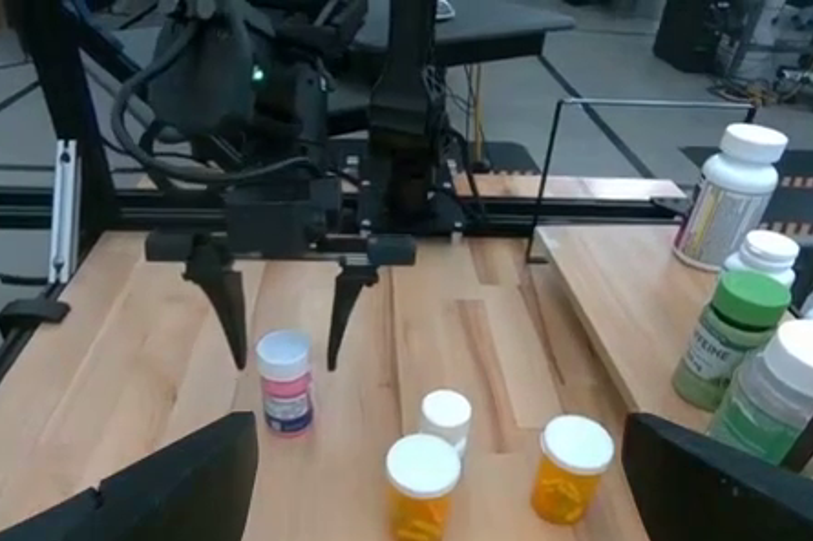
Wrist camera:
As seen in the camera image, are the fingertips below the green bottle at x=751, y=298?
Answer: yes
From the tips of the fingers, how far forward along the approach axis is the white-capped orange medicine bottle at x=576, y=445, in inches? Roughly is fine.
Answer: 9 in
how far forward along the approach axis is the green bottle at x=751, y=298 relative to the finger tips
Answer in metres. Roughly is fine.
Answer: 0.28 m
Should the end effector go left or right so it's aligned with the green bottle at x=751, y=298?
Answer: right
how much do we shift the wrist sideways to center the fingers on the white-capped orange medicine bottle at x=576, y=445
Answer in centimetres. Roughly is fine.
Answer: 11 cm right
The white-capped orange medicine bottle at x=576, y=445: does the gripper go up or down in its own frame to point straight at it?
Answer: down
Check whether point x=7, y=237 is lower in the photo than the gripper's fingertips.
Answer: no
